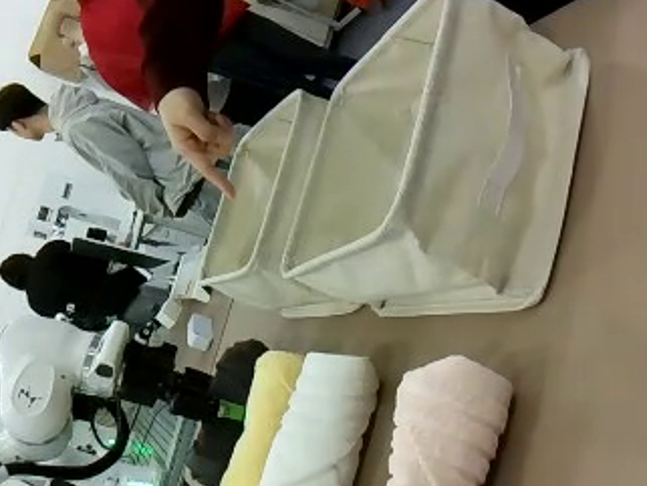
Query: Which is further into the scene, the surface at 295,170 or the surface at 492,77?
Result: the surface at 295,170
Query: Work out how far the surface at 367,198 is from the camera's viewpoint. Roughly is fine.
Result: 77 cm
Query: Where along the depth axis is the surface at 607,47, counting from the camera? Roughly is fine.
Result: 55 cm
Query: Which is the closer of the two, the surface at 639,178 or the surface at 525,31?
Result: the surface at 639,178
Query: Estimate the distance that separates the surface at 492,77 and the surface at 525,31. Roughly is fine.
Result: 7 cm
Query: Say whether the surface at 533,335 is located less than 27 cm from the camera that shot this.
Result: no
